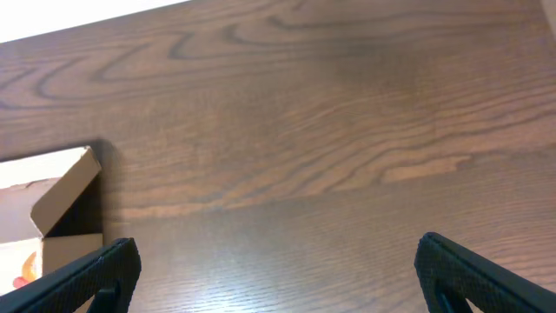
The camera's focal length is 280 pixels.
how far the spot at pixel (452, 68) from the spot at pixel (56, 166)
Measure in millimeters.
Answer: approx. 598 millimetres
does the camera sit more than 500 millimetres from the spot at pixel (365, 109)
Answer: no
Camera distance of the spot at pixel (342, 174) (millimeters)?
Answer: approx. 390 millimetres
how far away is the spot at pixel (56, 166) from the camera in this shot
Measure in millimeters.
Answer: approx. 419 millimetres
I'm wondering how far the spot at pixel (253, 190) is from the spot at pixel (365, 109). Measure in millimeters.
Answer: approx. 197 millimetres
Report the depth value at the spot at pixel (395, 283). Measure in millimeters.
Answer: approx. 358 millimetres
What distance separates the spot at pixel (452, 68) from the camera (millimeters)?
Answer: approx. 400 millimetres
the depth at the spot at pixel (513, 111) (millimeters)?
Answer: approx. 380 millimetres
